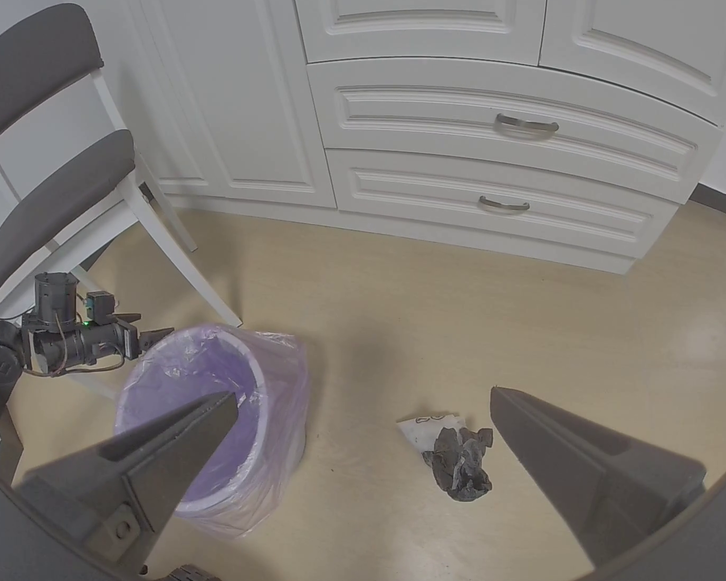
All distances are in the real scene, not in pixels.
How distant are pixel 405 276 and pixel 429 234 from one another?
5.21 inches

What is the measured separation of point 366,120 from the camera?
0.464 m

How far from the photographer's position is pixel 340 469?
0.438 meters

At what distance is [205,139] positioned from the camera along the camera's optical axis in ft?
2.002

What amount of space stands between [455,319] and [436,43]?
52.2cm

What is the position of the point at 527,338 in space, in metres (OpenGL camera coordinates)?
(0.348, -0.107, -0.529)

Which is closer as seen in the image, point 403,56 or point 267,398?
point 267,398

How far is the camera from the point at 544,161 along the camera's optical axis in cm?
41.1

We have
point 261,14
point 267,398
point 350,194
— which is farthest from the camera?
point 350,194

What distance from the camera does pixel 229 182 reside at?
0.731 m

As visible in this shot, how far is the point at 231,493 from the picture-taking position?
228 millimetres

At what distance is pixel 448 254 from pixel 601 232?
1.224 feet

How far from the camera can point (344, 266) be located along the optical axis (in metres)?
0.694

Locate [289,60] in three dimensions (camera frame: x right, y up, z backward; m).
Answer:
(-0.138, 0.425, -0.394)

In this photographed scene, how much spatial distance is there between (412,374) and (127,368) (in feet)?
2.350

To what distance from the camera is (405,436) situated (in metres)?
0.438

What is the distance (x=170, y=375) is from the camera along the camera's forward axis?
339 mm

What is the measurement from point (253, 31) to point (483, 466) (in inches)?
34.96

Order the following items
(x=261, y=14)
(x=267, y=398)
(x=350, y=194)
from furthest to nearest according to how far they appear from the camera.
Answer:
(x=350, y=194), (x=261, y=14), (x=267, y=398)

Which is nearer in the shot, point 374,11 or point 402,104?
point 374,11

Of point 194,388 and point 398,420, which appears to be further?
point 398,420

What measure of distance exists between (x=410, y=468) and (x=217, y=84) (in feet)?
2.848

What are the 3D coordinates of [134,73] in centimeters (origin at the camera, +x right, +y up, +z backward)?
(-63.0, 57.0, -45.5)
